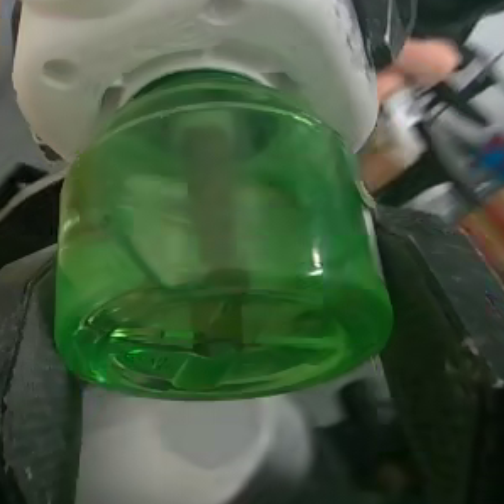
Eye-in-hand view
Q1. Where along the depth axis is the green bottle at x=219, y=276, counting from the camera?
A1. approximately 6.8 cm

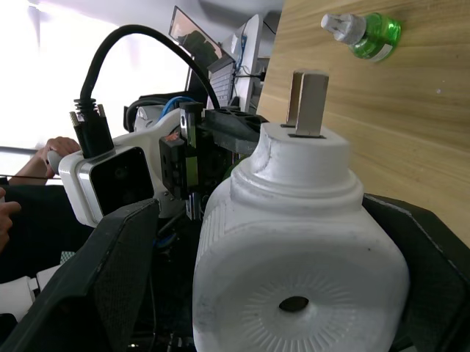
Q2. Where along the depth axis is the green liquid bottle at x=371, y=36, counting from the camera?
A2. approximately 29.1 cm

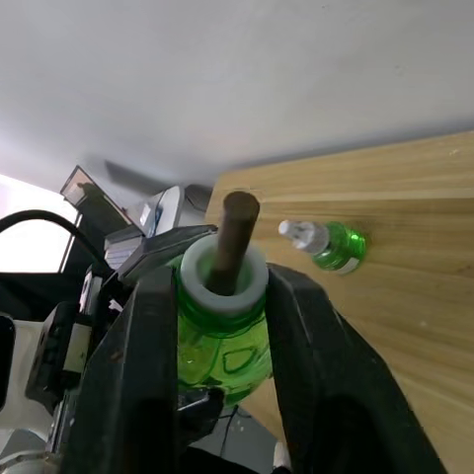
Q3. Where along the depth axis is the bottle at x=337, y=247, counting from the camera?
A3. approximately 33.6 cm

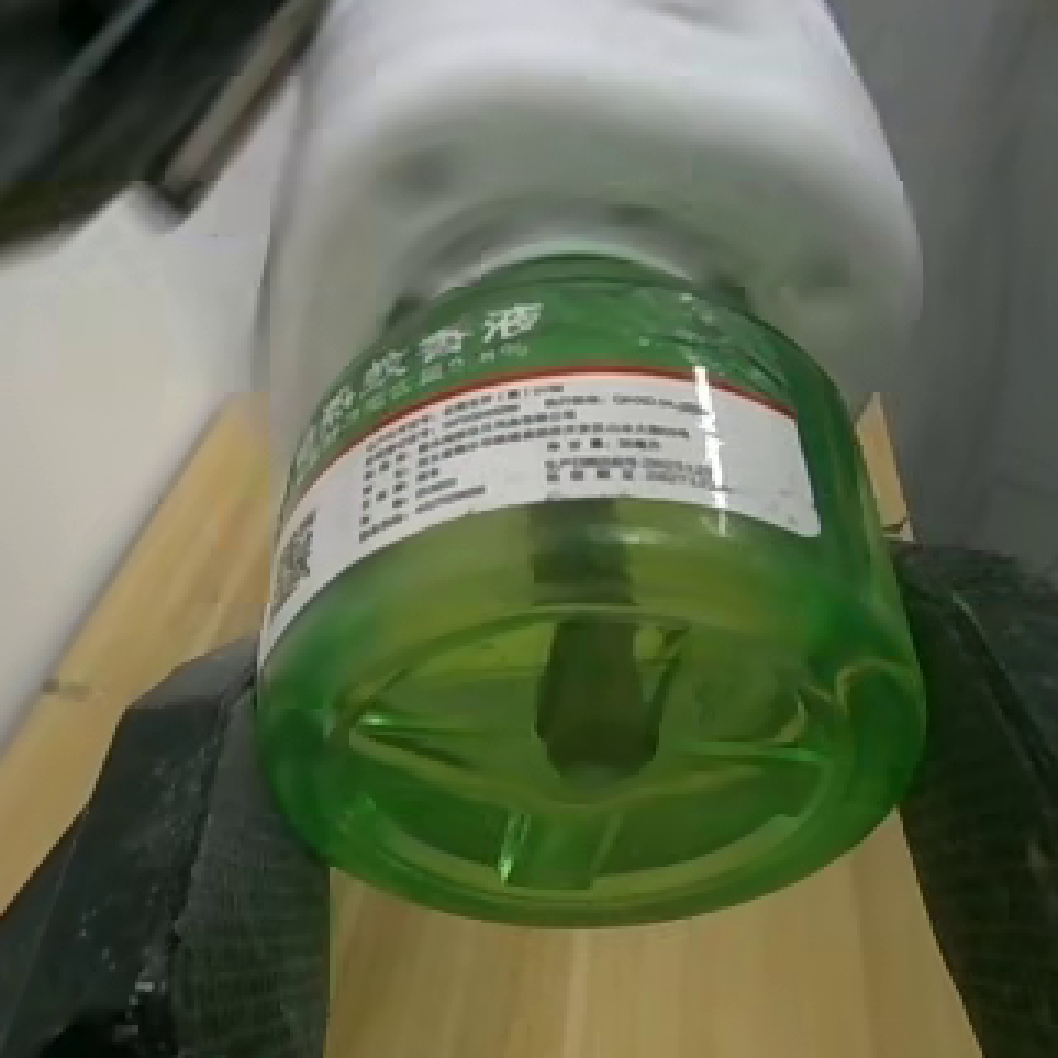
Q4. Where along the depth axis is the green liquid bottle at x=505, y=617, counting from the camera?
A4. approximately 7.1 cm

